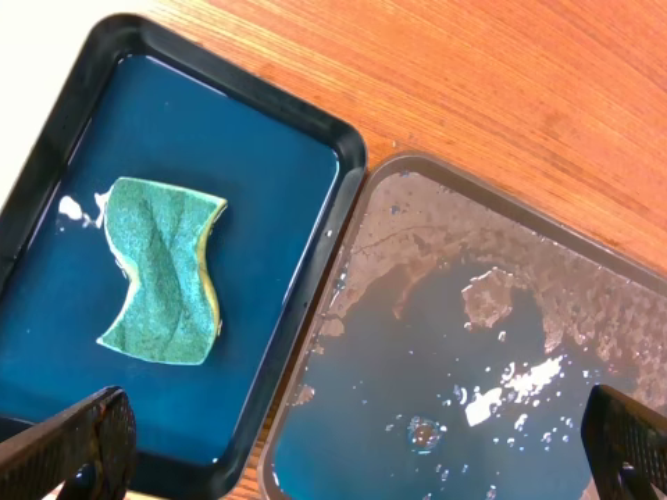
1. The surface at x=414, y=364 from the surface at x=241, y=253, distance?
roughly 16.5 centimetres
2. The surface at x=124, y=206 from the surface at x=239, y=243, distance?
roughly 7.9 centimetres
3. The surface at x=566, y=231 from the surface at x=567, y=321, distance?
roughly 8.5 centimetres
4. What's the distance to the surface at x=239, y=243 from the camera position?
Maybe 32.8 centimetres.
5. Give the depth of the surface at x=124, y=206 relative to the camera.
28.3 centimetres or so.
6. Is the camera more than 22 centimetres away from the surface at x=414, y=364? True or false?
True
